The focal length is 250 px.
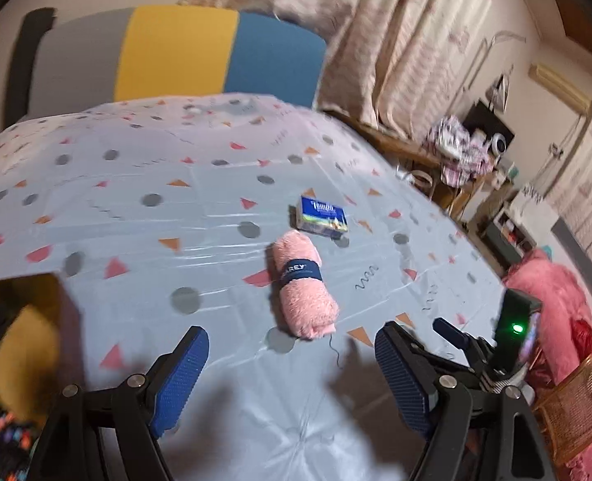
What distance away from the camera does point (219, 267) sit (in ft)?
0.89

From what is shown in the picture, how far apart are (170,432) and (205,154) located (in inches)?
17.89

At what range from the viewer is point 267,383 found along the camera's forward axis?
195 millimetres

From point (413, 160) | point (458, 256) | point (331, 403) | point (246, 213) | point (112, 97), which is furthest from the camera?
point (413, 160)

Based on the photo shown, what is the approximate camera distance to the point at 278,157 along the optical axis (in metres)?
0.50

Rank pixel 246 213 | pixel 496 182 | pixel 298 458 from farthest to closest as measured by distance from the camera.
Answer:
pixel 496 182, pixel 246 213, pixel 298 458

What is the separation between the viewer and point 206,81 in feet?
2.33

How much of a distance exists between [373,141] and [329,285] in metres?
0.82

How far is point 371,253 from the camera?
0.39m

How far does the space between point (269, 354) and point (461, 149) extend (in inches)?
70.35

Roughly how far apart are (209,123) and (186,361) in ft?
2.02

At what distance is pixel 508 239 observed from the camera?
1925 mm

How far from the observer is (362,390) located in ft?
0.71

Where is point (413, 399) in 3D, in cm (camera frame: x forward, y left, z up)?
(6.6, -4.0, -5.3)

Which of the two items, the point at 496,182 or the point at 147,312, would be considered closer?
the point at 147,312

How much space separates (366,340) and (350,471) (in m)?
0.15

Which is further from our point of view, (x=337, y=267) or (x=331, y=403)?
(x=337, y=267)

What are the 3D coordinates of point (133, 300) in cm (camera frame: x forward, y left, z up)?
(20.1, 15.6, -5.5)

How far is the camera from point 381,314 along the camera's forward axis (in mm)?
306

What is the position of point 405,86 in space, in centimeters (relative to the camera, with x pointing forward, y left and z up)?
(106.5, -57.2, 81.9)

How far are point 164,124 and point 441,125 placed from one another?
1806mm

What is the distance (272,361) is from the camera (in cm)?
21.3

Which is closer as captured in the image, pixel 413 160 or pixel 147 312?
pixel 147 312
